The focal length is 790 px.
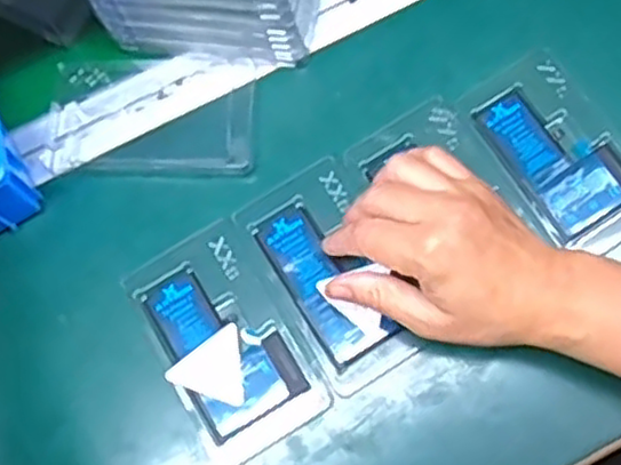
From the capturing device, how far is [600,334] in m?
0.39

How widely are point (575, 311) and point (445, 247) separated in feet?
0.25

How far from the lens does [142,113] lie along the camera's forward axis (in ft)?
1.68

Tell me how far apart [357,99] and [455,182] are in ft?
0.35

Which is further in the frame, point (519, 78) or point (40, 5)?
point (40, 5)

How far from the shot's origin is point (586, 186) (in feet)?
1.51

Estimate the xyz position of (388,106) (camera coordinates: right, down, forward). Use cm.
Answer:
(4.9, -7.8, 48.6)

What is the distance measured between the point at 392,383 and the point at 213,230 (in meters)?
0.14

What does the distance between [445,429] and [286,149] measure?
0.626 feet

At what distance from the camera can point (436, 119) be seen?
478 mm

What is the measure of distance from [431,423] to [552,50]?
0.24m

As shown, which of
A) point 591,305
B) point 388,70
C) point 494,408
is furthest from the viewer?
point 388,70

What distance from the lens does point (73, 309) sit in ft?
1.56

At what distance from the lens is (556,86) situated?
47.6 cm

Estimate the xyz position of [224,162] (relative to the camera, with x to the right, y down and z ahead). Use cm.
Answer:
(-5.2, -4.3, 48.9)

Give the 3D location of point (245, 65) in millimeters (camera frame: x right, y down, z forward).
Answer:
(-41, -106, 501)

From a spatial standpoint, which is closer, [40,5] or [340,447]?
[340,447]

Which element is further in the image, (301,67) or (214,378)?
(301,67)

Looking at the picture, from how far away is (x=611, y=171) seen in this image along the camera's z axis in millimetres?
463

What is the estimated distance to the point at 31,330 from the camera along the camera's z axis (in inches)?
18.83

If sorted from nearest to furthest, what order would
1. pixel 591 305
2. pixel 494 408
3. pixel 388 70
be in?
pixel 591 305 < pixel 494 408 < pixel 388 70

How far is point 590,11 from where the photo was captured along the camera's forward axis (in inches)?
19.30

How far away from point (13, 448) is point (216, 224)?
17.1 centimetres
